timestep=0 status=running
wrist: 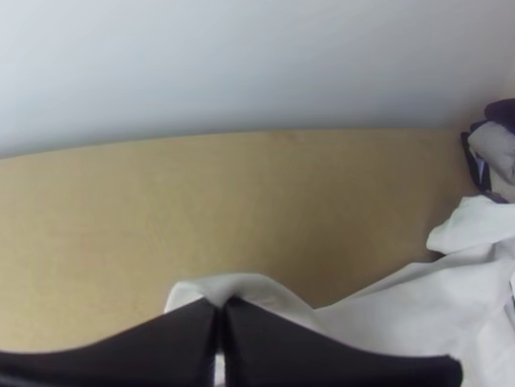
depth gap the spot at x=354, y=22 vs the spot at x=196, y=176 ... 16 cm
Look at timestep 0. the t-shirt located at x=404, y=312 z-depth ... 32 cm
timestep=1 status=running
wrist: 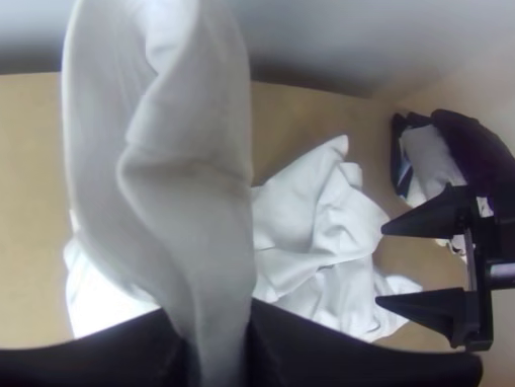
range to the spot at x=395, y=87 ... 91 cm
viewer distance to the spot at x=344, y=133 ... 54 cm
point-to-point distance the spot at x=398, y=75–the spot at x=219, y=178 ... 89 cm
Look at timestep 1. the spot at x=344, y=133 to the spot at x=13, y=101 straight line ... 46 cm
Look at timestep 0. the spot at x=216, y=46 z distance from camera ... 50 cm
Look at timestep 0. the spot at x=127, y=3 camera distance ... 40 cm
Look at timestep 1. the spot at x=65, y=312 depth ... 23 cm
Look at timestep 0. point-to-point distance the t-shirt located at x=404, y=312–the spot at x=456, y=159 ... 42 cm
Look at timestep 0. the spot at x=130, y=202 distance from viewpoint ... 35 cm
